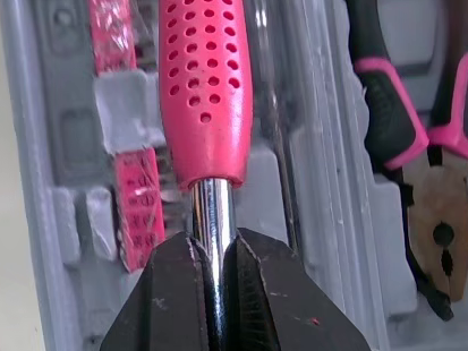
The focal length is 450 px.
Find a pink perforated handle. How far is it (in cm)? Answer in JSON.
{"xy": [204, 77], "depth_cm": 9.9}
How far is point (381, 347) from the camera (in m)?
0.171
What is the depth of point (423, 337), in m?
0.177
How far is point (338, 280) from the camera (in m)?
0.170
